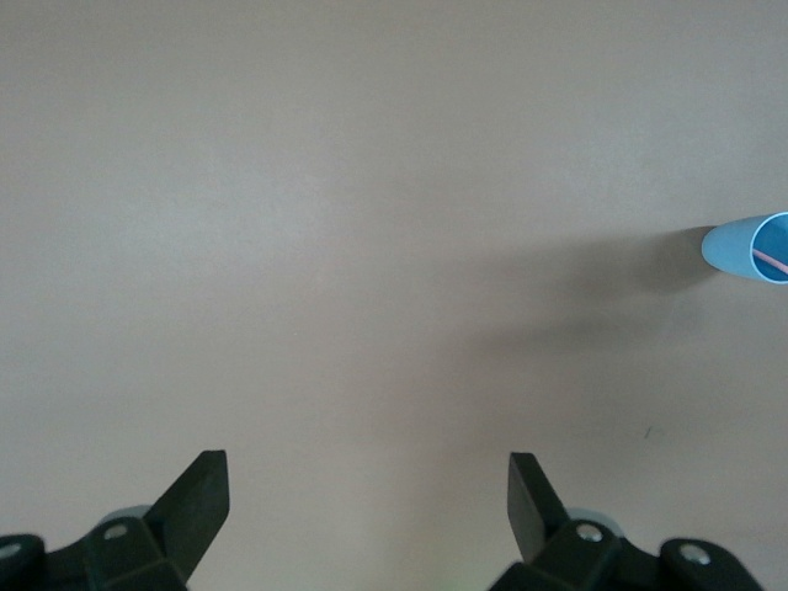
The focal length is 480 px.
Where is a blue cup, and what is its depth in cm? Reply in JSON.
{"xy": [747, 246], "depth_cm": 52.7}
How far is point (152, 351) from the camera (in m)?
0.637
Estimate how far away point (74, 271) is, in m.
0.622
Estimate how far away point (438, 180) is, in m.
0.608
